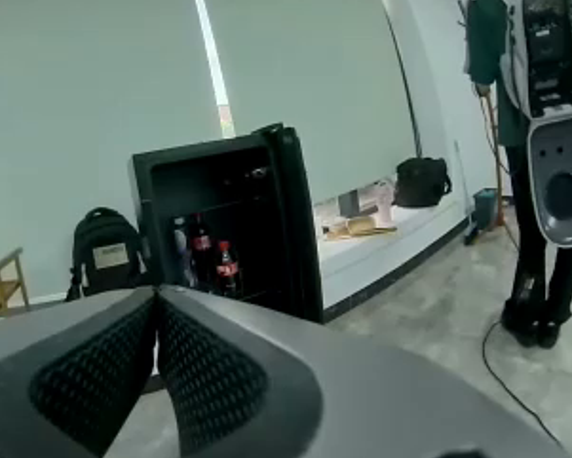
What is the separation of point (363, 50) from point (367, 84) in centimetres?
26.7

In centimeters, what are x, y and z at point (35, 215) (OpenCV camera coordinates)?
(-105.9, 1.2, 94.7)

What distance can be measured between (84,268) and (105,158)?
0.506m

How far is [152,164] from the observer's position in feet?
1.906

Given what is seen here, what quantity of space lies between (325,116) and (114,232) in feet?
4.647

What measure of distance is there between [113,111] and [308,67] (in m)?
1.233

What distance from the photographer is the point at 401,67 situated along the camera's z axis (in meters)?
2.293

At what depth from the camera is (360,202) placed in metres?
2.091

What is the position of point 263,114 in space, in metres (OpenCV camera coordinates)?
(-0.097, -0.612, 1.524)

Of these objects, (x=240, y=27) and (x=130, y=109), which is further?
(x=240, y=27)

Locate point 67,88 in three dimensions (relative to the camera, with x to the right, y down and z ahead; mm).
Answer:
(-940, -599, 908)

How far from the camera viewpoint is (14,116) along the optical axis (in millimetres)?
792

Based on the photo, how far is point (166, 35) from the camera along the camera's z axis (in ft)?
3.716

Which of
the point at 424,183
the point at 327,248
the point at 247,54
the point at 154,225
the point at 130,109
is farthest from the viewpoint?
the point at 424,183

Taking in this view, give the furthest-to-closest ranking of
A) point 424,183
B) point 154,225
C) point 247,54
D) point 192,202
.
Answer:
point 424,183
point 247,54
point 192,202
point 154,225

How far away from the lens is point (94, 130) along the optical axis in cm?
102.6

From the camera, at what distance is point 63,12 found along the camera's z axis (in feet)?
2.620

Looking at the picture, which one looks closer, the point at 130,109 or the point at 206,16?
the point at 130,109

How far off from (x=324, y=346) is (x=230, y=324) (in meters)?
0.029

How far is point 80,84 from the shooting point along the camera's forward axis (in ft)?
3.088

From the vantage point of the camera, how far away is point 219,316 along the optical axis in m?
0.099

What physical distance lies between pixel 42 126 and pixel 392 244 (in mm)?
2079

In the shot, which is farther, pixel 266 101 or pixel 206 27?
pixel 266 101
